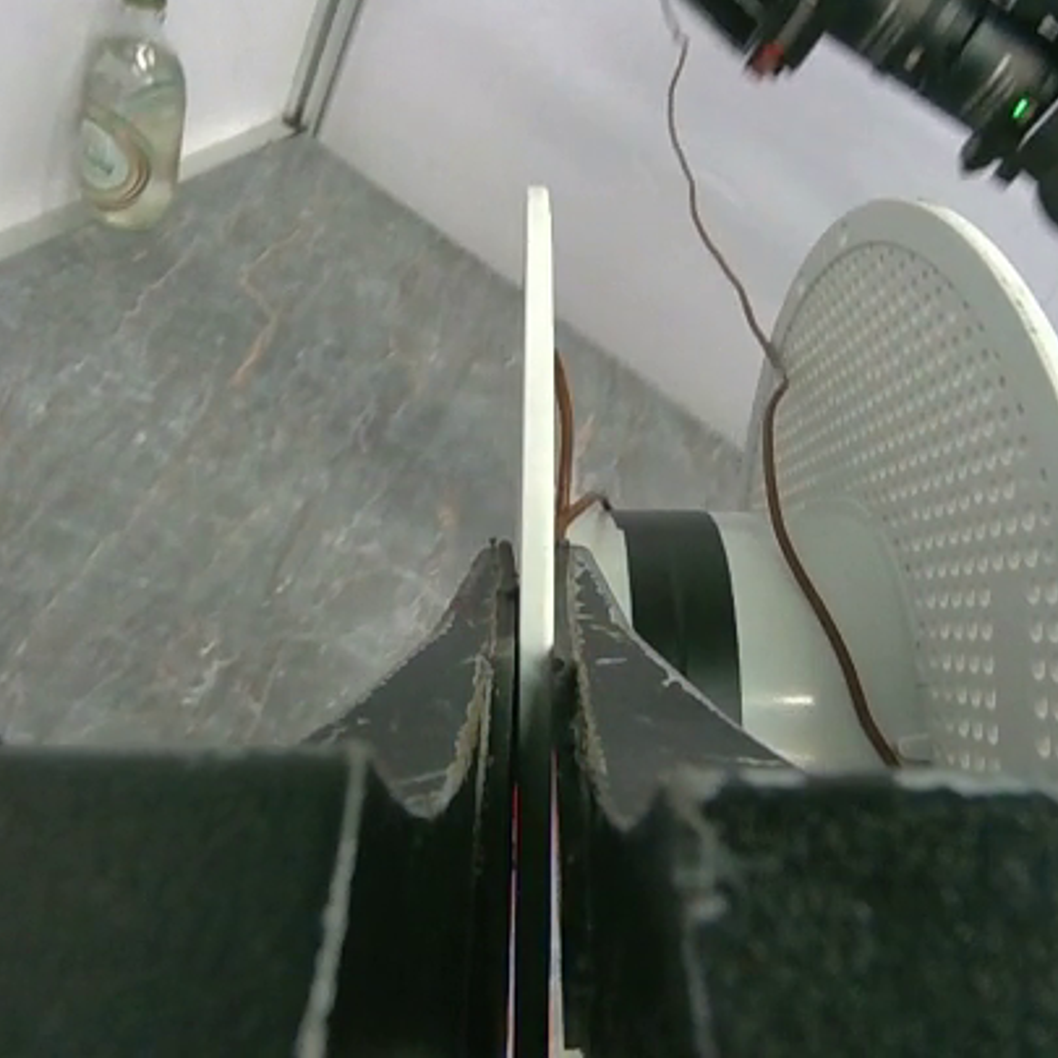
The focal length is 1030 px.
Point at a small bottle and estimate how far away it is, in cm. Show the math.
Location: (134, 77)
Edge pixels: (82, 103), (183, 107)
Size in the image = √((183 − 82)² + (107 − 103)²) = 101 px
Actual size ≈ 6.5 cm
Depth = focal length × actual size ÷ size in the image = 1030 × 6.5 ÷ 101 = 66.3 cm
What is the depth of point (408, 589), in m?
0.645
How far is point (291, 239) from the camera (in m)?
0.819
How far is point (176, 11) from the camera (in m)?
0.727
